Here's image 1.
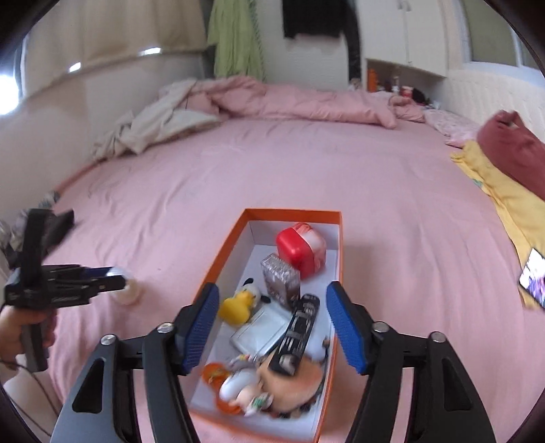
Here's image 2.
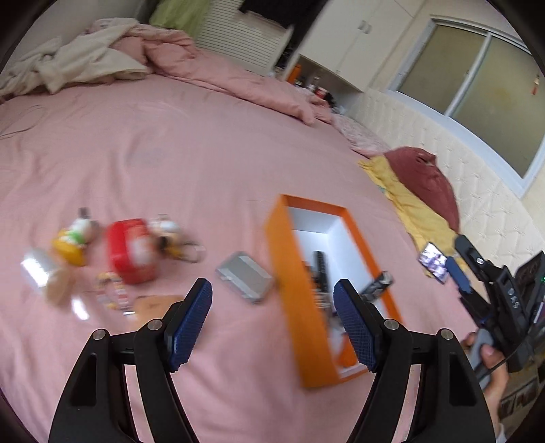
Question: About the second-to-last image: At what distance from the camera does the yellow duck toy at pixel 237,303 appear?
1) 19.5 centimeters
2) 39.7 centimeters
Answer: 1

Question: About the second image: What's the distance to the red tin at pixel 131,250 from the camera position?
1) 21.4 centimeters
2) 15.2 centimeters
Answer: 2

